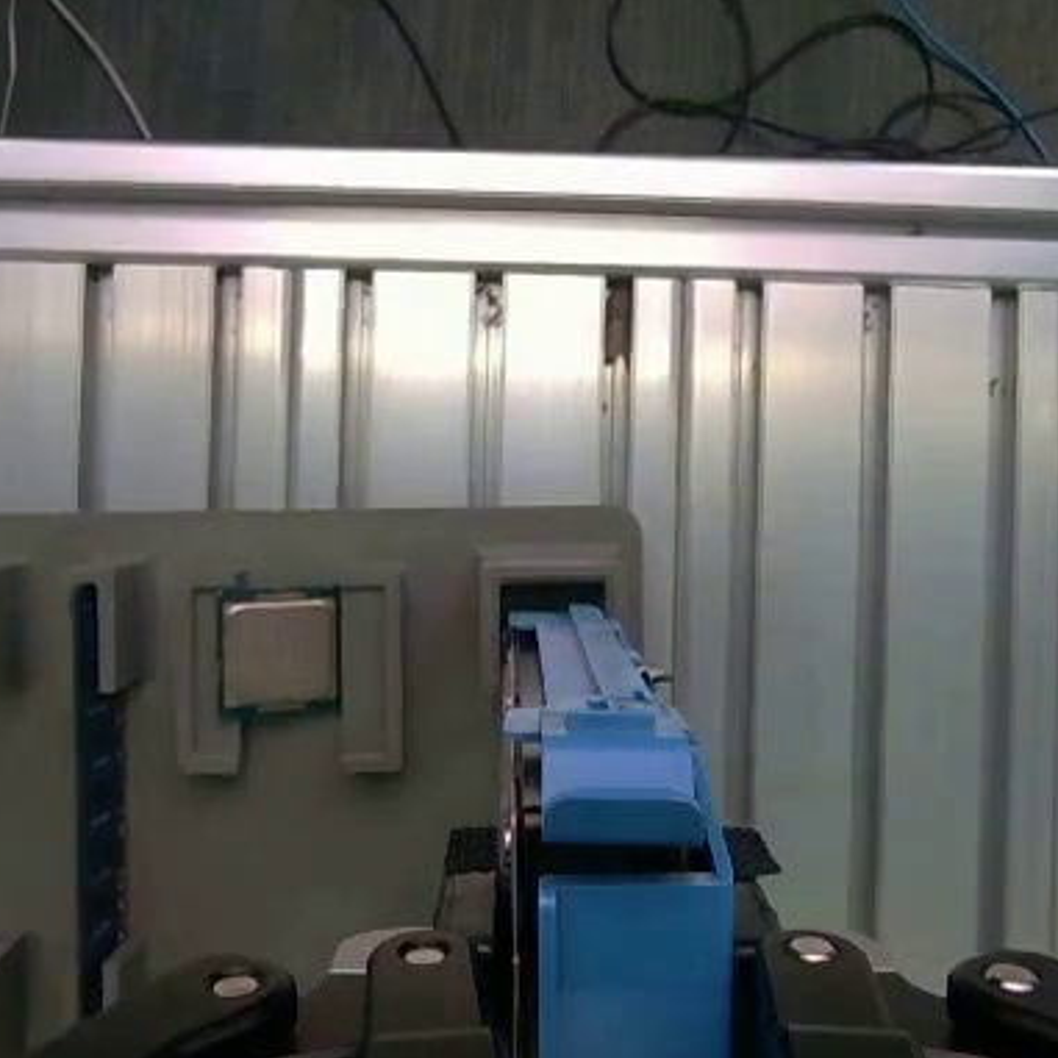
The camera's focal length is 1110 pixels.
How wide does the small silver chip measure? Answer: 32 millimetres.
